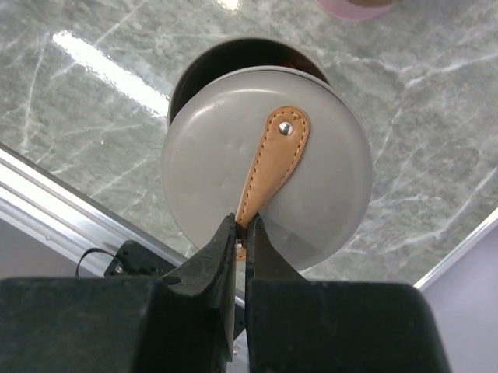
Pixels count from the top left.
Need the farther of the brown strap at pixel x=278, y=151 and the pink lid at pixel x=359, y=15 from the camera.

The farther one is the pink lid.

